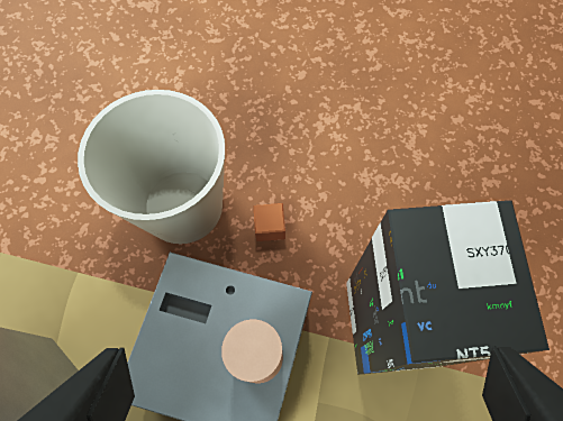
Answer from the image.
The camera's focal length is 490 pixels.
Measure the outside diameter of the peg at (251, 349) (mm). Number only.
24
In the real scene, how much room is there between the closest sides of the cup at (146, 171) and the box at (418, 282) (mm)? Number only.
84
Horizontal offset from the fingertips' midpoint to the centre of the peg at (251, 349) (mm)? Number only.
22
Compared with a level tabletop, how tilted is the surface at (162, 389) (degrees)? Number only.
0
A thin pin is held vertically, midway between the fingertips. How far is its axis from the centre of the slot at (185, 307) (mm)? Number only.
67
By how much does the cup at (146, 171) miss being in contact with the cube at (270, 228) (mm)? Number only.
20
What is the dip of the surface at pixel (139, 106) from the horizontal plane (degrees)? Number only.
82
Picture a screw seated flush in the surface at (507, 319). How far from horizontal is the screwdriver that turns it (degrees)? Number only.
90
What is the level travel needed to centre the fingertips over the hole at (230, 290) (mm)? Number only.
56
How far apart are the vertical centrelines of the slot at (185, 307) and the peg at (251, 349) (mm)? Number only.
45
